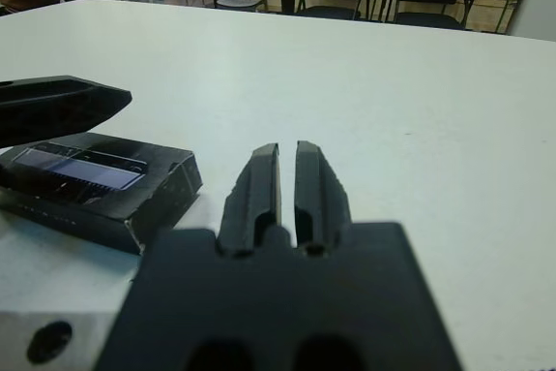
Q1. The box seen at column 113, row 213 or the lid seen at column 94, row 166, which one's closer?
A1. the box

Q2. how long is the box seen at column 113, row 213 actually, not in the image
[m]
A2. 0.10 meters

